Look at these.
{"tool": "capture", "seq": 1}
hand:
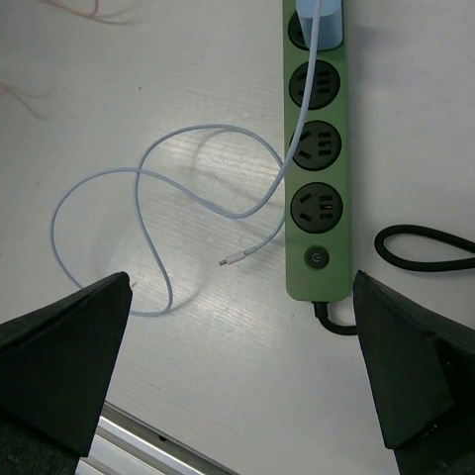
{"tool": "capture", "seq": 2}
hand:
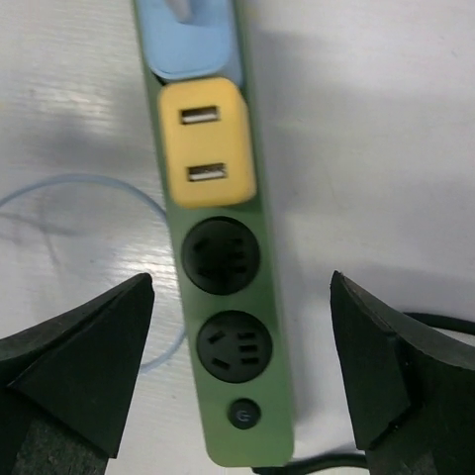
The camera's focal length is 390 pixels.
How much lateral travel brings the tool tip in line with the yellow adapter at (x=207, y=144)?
9 mm left.

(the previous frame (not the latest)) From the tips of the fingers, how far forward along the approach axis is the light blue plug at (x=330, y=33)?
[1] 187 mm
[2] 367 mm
[1] 187 mm

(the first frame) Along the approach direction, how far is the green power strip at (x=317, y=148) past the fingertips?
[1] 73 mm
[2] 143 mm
[2] 143 mm

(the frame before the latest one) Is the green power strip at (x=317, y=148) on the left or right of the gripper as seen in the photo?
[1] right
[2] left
[1] right

